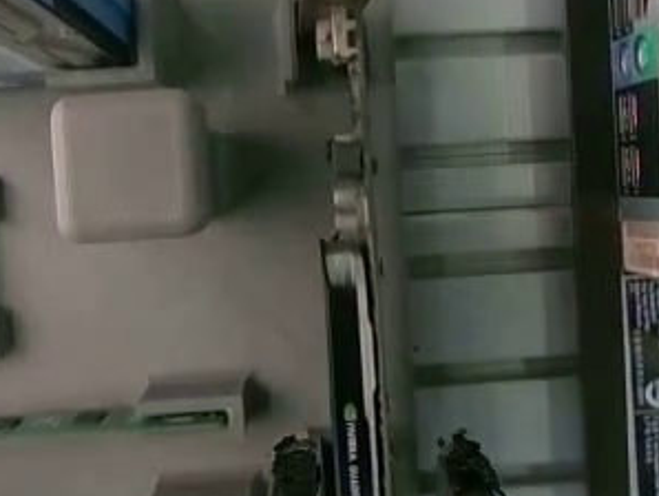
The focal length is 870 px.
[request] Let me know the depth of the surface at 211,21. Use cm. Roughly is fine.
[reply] 30 cm
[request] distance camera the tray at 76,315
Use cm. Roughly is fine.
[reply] 31 cm
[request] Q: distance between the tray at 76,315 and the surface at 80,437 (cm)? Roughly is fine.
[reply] 5 cm
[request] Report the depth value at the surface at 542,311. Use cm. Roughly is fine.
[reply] 32 cm
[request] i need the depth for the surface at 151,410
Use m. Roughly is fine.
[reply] 0.29 m
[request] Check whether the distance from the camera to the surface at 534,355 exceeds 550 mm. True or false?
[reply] False
